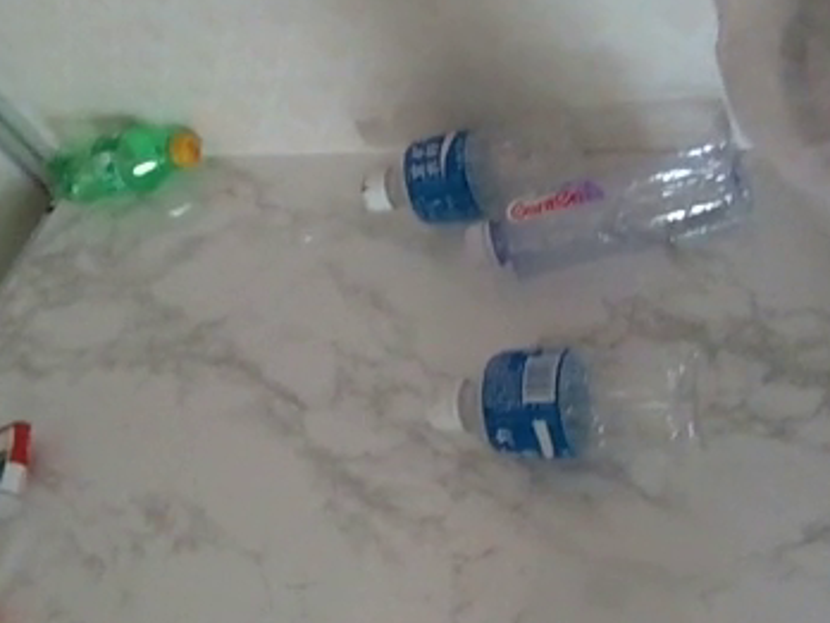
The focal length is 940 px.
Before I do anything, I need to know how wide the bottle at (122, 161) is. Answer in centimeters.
6.0cm
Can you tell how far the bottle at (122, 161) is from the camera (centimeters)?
86.3cm
